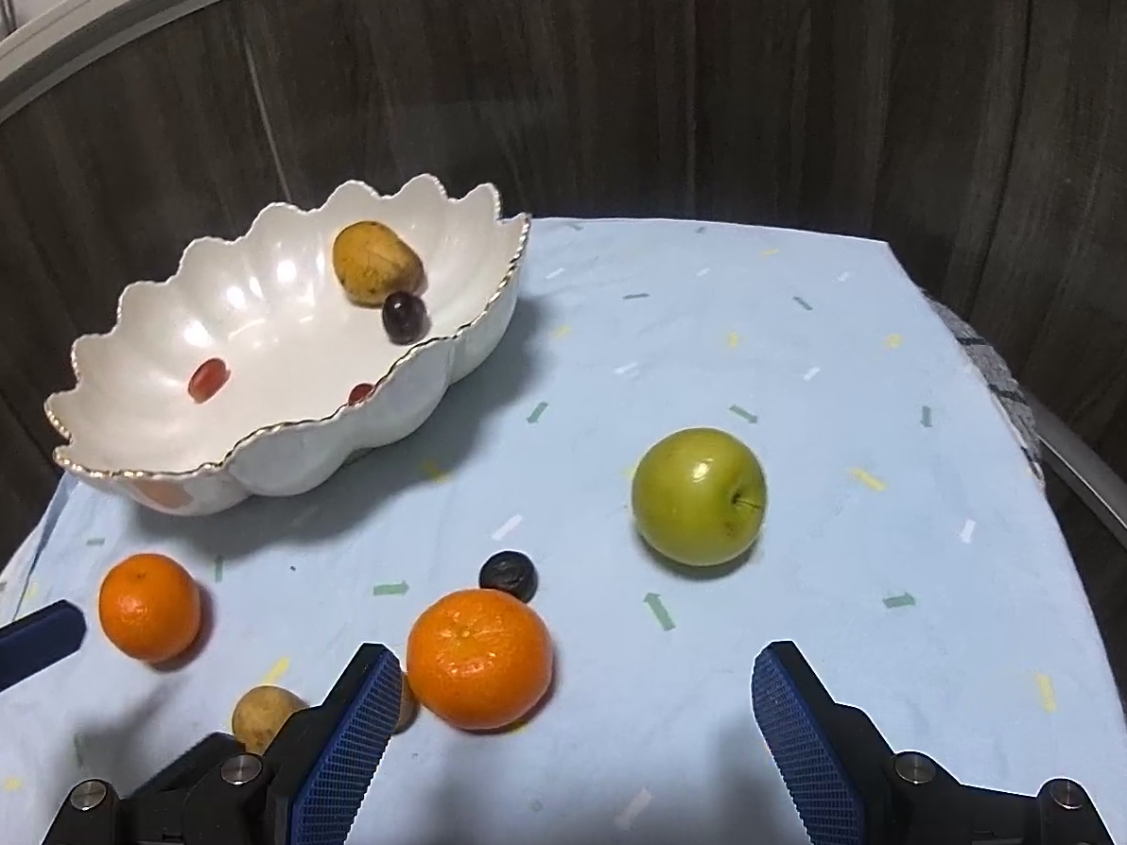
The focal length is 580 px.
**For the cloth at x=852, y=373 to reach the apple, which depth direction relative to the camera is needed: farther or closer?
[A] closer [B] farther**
A

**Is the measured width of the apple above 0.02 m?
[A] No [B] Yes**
B

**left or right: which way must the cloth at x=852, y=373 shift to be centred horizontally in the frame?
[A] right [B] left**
B

